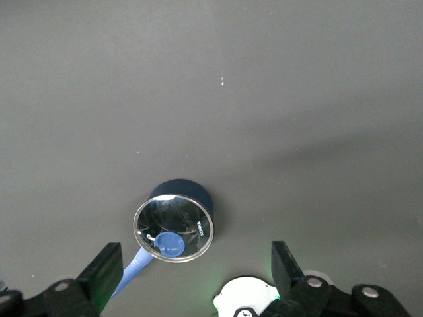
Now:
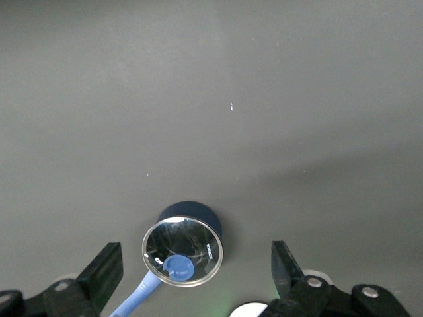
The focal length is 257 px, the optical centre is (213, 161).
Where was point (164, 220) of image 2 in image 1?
[155, 198]
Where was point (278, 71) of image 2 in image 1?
[272, 43]
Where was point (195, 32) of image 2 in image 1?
out of view
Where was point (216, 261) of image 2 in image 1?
[207, 237]
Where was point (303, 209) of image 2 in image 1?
[295, 186]
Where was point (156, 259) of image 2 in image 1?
[147, 236]
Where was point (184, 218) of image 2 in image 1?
[175, 196]
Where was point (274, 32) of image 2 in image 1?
out of view
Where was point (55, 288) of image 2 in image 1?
on the gripper
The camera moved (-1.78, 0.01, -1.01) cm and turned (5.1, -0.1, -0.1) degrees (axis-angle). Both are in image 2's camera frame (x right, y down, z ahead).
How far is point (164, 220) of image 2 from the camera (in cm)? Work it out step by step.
In image 1: (155, 198)
Lens distortion: small
Without the rotation = (155, 198) rotated by (-5.1, 0.1, 0.1) degrees = (154, 222)
Disparity in x = 154 - 164 = -10 px
Pixels from centre = 154 - 213 = -59 px
Depth = (focal length * move right - pixels from centre * move ahead) / disparity = (257 * (-1.78) - (-59) * (-1.01)) / (-10) = (-457.46 - 59.59) / (-10) = -517.05 / (-10) = 51.7 cm
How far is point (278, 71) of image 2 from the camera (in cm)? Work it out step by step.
In image 1: (272, 43)
Lens distortion: small
Without the rotation = (272, 43) rotated by (-5.1, 0.1, 0.1) degrees = (271, 70)
Disparity in x = 271 - 278 = -7 px, too small to triangulate
Depth ≈ 50.5 cm
